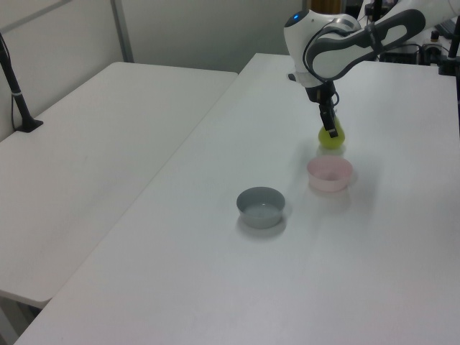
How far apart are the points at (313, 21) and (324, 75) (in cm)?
14.3
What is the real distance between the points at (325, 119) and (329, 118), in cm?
1.1
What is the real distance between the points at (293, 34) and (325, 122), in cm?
25.2
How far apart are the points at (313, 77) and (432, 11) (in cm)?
32.0
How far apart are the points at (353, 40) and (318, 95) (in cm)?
24.1
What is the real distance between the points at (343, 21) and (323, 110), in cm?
24.4
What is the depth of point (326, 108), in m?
1.17
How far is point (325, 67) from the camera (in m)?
0.98
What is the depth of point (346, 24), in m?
1.01
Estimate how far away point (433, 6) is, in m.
0.87
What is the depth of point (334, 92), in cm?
116.9
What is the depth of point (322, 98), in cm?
116.2
